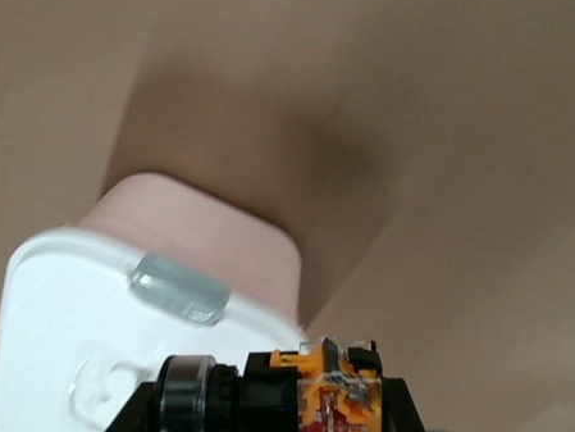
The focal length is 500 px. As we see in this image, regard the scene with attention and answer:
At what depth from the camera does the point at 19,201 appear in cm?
52.4

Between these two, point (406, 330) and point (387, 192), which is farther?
point (406, 330)

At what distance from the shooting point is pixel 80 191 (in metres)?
0.50

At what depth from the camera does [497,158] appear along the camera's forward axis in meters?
0.41

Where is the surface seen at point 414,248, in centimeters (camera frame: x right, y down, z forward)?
(12.4, 3.1, 48.0)

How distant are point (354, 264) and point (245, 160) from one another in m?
0.15

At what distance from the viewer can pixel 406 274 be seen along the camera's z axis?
19.73 inches

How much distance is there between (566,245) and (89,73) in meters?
0.46

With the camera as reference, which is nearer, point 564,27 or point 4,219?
point 564,27

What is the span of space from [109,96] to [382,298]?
13.07 inches

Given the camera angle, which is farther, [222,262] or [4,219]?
[4,219]

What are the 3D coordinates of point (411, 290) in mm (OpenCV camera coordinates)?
(130, 78, 513)

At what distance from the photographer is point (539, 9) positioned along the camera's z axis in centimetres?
34.4

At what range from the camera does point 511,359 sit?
54.9cm

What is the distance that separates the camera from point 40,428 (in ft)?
1.57

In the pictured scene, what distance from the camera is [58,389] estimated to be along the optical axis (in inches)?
17.12

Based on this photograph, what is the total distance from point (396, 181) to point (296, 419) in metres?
0.33

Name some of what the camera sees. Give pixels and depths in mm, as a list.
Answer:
- switch [333,430]: 137 mm
